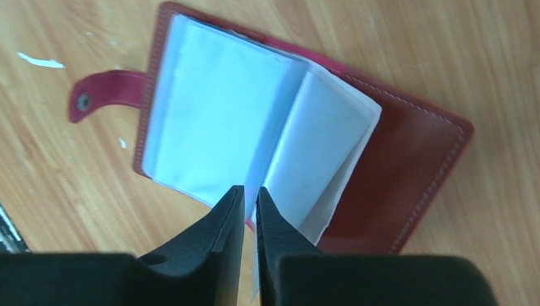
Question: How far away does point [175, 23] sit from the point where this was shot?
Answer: 17.4 centimetres

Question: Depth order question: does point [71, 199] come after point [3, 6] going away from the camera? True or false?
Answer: True

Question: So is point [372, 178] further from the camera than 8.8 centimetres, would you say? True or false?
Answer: True

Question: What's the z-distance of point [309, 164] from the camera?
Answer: 17.6 centimetres

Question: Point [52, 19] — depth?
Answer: 20.1 centimetres

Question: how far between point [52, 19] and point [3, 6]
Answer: 3.6 centimetres

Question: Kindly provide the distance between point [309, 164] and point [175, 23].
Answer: 9.7 centimetres

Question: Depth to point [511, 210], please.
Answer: 17.2 centimetres

